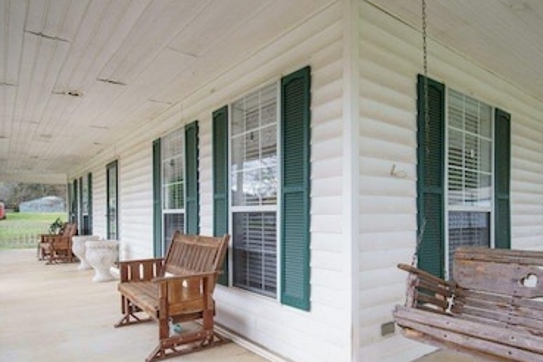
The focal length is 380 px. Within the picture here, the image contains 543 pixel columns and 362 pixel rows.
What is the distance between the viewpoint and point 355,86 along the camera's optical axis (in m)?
2.83

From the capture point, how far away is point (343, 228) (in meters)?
2.80

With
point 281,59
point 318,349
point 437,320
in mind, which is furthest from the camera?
point 281,59

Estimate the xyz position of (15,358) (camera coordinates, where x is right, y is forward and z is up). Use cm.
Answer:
(-226, 387, -164)

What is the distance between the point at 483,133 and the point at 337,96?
7.15ft

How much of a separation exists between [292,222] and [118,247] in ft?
19.8

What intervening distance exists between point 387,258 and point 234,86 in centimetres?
254

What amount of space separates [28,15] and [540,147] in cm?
586

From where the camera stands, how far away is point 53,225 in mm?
15760

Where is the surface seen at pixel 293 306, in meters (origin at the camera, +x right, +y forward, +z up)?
(0.21, 3.25, -1.10)

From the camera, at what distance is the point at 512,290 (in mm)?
2112

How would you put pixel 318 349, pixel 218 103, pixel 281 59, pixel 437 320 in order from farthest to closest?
pixel 218 103
pixel 281 59
pixel 318 349
pixel 437 320

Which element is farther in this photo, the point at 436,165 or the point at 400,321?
the point at 436,165

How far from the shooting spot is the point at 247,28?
3.56 metres

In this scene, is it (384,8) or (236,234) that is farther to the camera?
(236,234)

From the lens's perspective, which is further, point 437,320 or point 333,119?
point 333,119

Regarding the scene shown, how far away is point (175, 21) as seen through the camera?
139 inches

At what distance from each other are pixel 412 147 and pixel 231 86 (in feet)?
7.13

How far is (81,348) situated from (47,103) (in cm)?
396

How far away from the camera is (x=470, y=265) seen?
2.36 meters

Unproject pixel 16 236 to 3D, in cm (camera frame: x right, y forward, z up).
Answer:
(-1071, 1908, -258)

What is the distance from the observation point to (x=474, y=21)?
3076 millimetres

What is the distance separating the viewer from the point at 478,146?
3989mm
